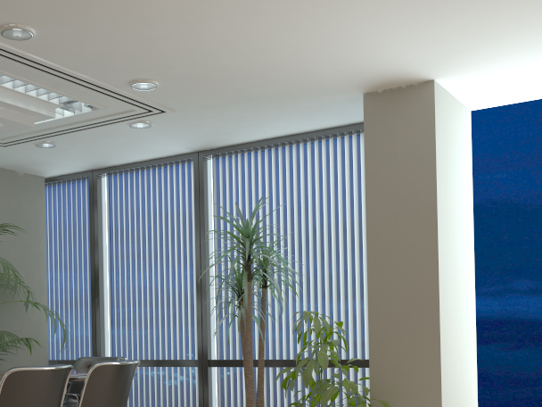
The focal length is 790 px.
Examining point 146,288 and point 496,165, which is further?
point 496,165

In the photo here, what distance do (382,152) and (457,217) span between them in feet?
2.93

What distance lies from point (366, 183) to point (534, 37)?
168 cm

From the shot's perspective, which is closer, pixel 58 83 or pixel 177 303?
pixel 58 83

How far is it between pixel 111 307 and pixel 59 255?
3.55 ft

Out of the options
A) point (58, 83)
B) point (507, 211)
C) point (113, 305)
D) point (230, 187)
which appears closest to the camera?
point (58, 83)

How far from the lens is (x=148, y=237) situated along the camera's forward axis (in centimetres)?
908

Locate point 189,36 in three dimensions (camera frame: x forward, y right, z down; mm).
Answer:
(5468, -551, -1101)

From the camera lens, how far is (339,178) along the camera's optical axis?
7977mm

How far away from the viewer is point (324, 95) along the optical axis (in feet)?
22.7

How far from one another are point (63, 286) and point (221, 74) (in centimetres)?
443

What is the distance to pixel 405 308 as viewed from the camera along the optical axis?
6.47 meters

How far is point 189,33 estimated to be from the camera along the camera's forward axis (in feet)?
17.8

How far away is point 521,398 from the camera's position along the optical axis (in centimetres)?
3095

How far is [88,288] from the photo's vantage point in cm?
936

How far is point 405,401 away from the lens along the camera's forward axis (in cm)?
635

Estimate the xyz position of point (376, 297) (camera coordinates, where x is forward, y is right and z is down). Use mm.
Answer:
(6595, 880, 783)

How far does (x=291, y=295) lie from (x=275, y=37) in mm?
3198

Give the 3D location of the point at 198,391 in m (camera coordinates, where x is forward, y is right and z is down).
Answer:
(8.40, -0.79, 2.04)

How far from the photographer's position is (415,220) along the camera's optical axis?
21.4 ft

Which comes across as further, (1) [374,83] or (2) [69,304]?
(2) [69,304]

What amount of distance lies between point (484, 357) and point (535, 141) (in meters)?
8.69

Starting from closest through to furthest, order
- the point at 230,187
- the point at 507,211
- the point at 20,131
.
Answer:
the point at 20,131
the point at 230,187
the point at 507,211
